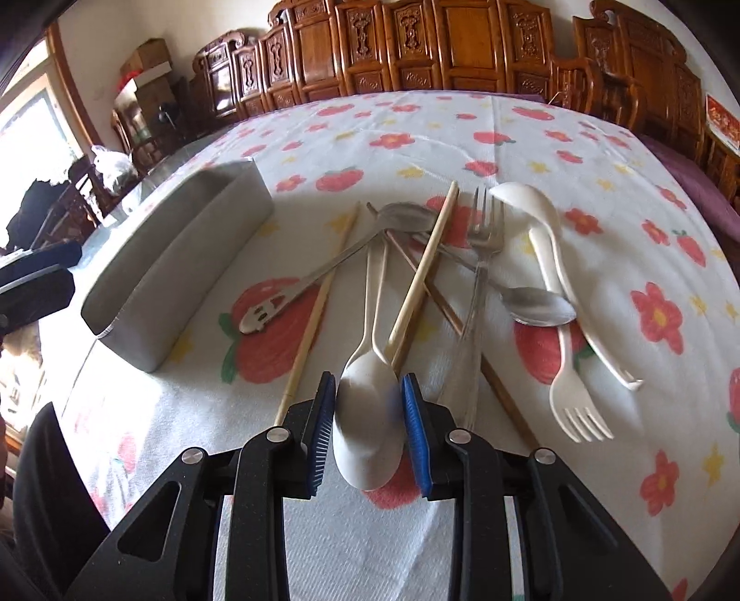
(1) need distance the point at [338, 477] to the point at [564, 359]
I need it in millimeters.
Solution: around 124 millimeters
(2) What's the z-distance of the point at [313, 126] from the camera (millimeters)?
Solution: around 422 millimeters
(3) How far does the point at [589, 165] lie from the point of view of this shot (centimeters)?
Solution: around 22.5 centimeters
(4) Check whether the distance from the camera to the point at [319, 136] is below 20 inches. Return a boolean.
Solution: true
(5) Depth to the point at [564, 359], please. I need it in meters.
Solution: around 0.118 meters
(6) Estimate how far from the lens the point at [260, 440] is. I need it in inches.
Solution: around 2.9 inches
